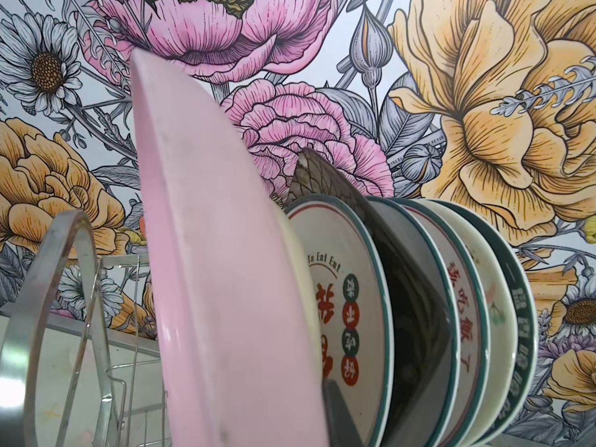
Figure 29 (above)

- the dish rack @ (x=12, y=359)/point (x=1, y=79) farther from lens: point (x=1, y=79)
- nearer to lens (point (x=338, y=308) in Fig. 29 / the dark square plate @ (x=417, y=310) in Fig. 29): the dark square plate @ (x=417, y=310) in Fig. 29
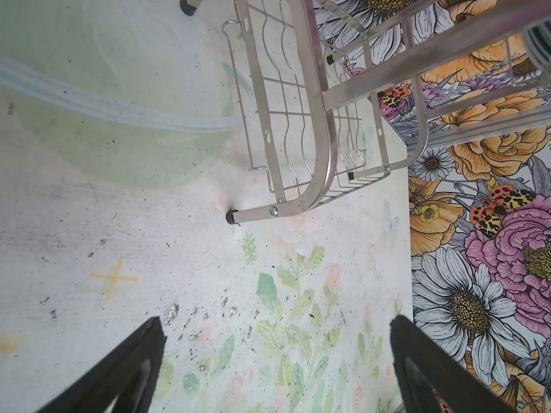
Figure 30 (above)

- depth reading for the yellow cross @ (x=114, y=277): 0.194 metres
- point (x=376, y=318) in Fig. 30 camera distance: 0.525 metres
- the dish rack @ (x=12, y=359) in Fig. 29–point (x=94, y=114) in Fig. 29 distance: 0.377 metres
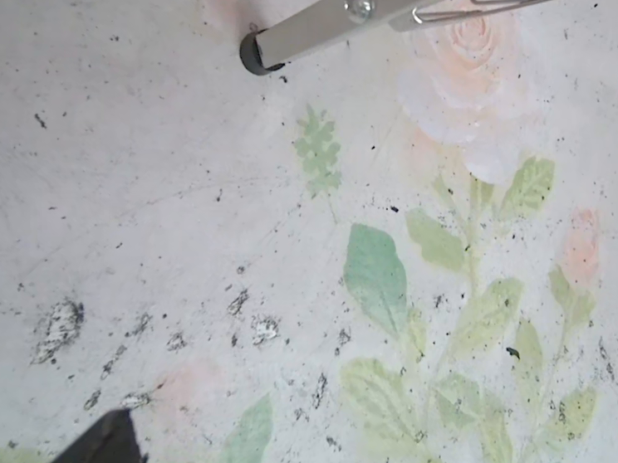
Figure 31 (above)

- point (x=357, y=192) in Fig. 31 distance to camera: 0.246 metres
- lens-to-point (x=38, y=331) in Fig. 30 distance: 0.163 metres
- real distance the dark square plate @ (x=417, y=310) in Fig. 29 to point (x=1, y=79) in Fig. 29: 0.568 metres
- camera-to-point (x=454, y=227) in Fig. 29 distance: 0.239 metres
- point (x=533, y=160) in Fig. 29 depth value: 0.396 metres
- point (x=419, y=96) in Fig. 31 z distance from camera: 0.259 metres
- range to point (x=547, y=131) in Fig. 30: 0.626 metres
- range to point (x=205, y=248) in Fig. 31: 0.215 metres
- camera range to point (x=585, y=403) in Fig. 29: 0.586 metres
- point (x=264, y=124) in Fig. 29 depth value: 0.411 metres
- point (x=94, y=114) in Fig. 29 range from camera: 0.428 metres
